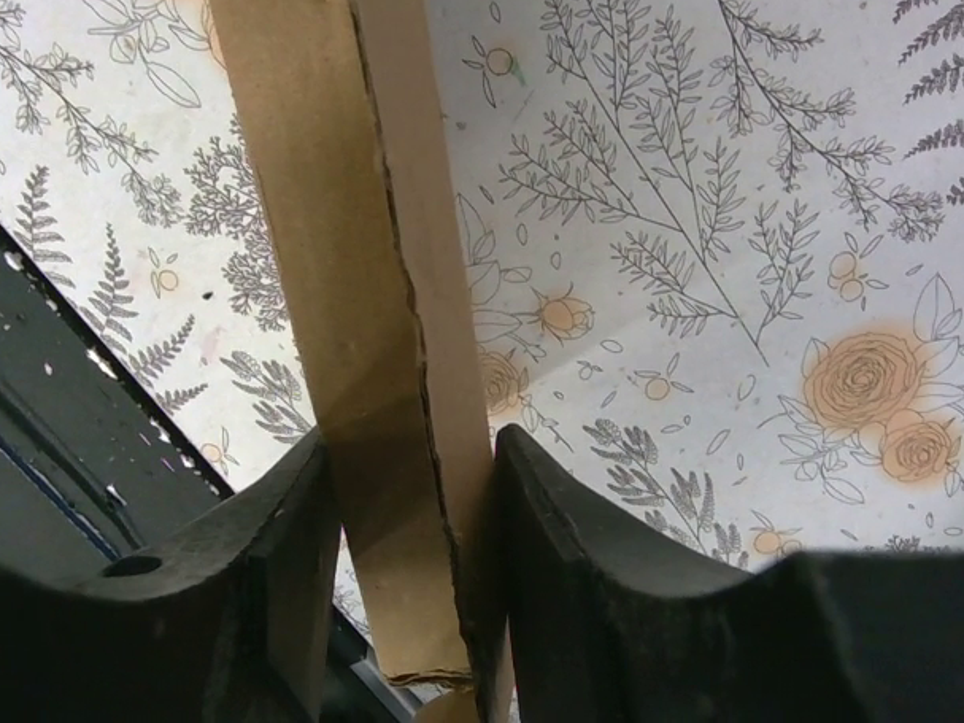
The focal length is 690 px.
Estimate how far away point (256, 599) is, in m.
0.070
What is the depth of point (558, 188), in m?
0.235
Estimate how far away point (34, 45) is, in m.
0.224
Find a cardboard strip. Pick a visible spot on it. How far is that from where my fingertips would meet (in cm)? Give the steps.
Where the fingertips would meet: at (420, 434), depth ~ 14.9 cm
Cardboard strip: at (321, 19), depth ~ 10.3 cm
Forward = object depth - fingertip depth = 10.3 - 14.9 = -4.6 cm
Right of the fingertips ~ -1.5 cm
Down from the fingertips ~ -6.8 cm
Total distance = sqrt(forward**2 + right**2 + down**2) = sqrt((-4.6)**2 + (-1.5)**2 + (-6.8)**2) = 8.3 cm
